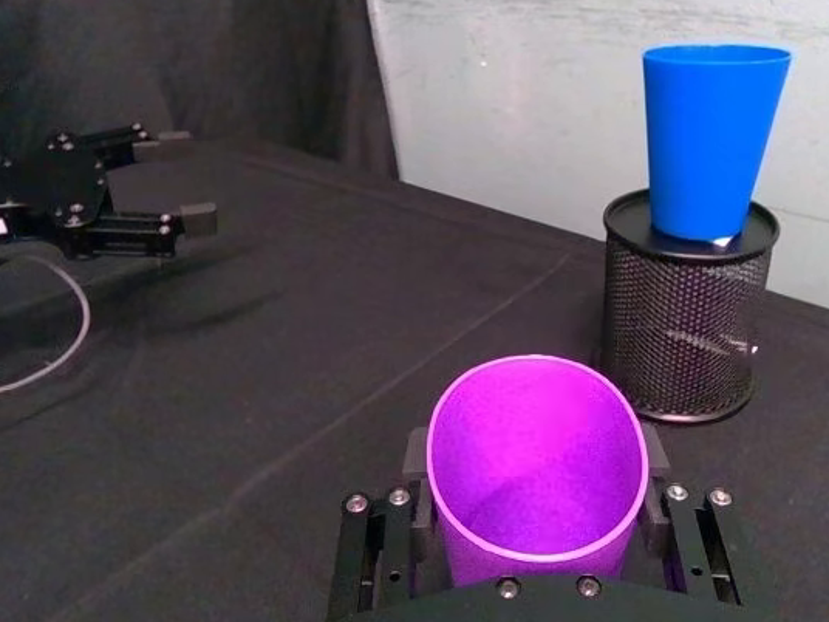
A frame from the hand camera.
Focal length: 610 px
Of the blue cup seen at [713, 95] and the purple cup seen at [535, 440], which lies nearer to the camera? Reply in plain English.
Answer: When the blue cup seen at [713, 95] and the purple cup seen at [535, 440] are compared by distance to the camera, the closer is the purple cup.
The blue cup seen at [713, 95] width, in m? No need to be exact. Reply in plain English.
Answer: The estimated width of the blue cup seen at [713, 95] is 0.05 meters.
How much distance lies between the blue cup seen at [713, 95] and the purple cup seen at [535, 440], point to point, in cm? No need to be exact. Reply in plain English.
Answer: Between the blue cup seen at [713, 95] and the purple cup seen at [535, 440], the distance is 16 centimeters.
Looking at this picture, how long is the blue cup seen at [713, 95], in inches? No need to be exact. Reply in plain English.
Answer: Taking its longest dimension, the blue cup seen at [713, 95] measures about 4 inches.
